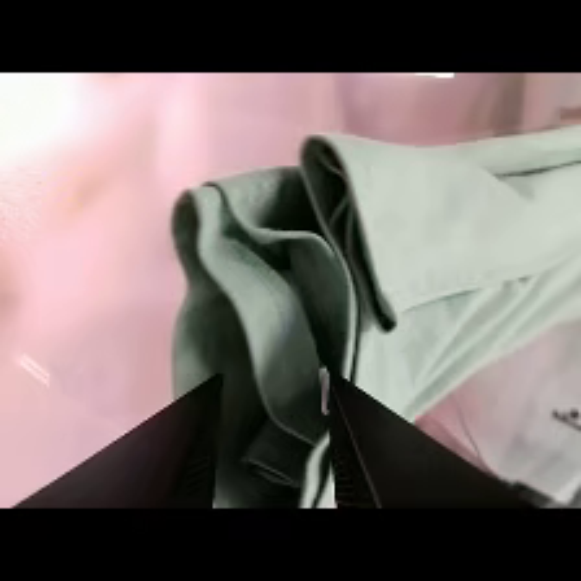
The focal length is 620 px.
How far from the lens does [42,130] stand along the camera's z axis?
0.193 m

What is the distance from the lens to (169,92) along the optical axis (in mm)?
215

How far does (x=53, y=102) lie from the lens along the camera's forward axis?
0.631ft
